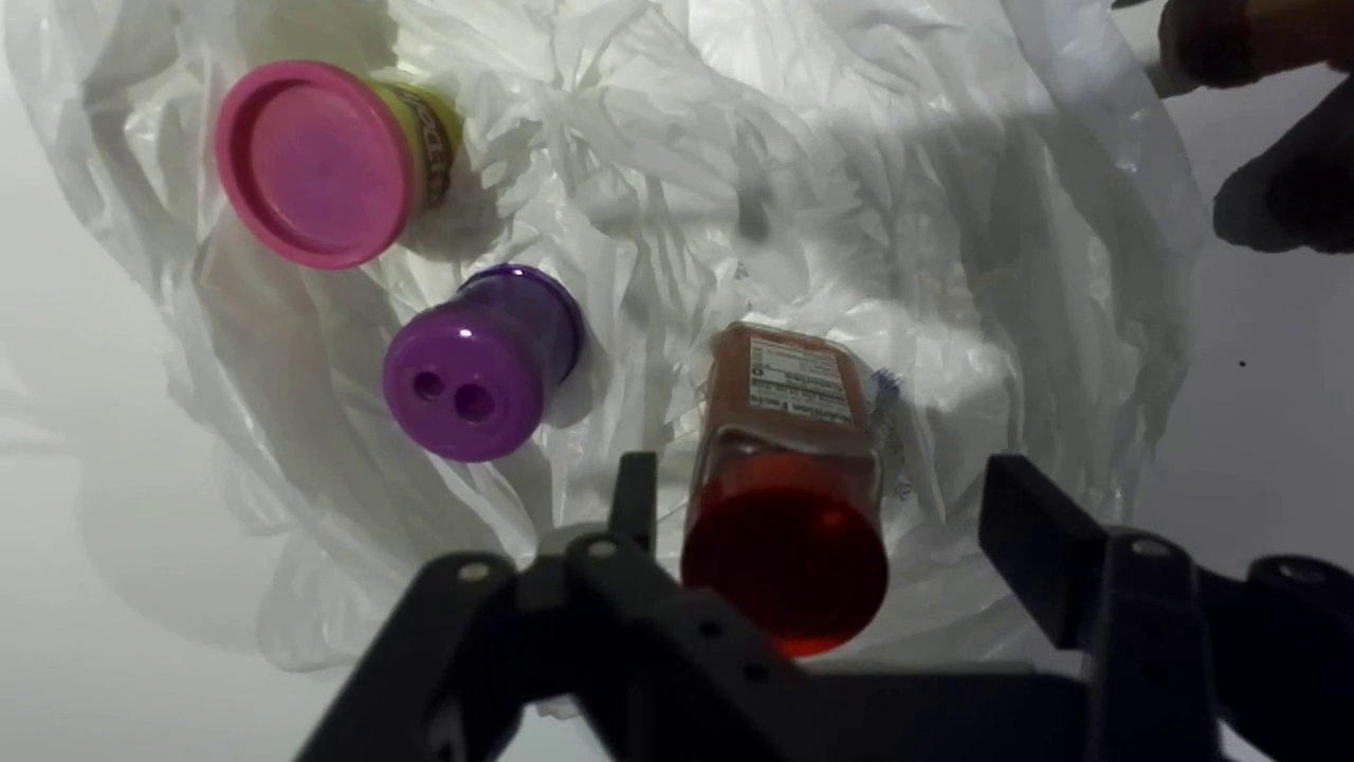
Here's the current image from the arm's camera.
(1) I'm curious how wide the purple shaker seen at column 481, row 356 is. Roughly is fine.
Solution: around 41 millimeters
